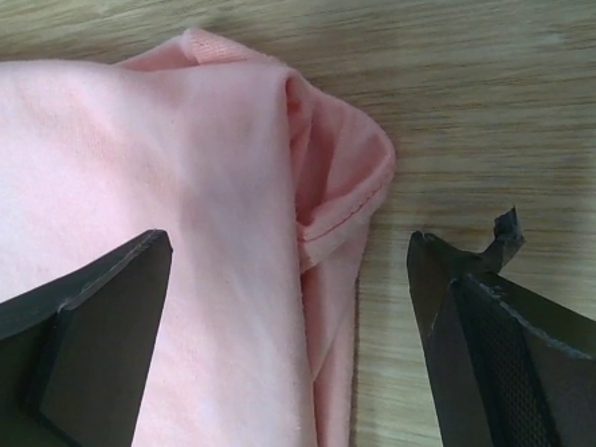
Determine whether the point at (20, 244) or the point at (538, 208) is closer to the camera.
=> The point at (538, 208).
please estimate depth for the point at (155, 168)
Answer in cm.
=> About 14.6 cm.
Can you estimate how far the point at (203, 185) is from the point at (454, 140)? Answer in cm.
=> About 6.7 cm.
What is the depth value of the point at (454, 140)? Answer in cm.
=> About 13.8 cm.
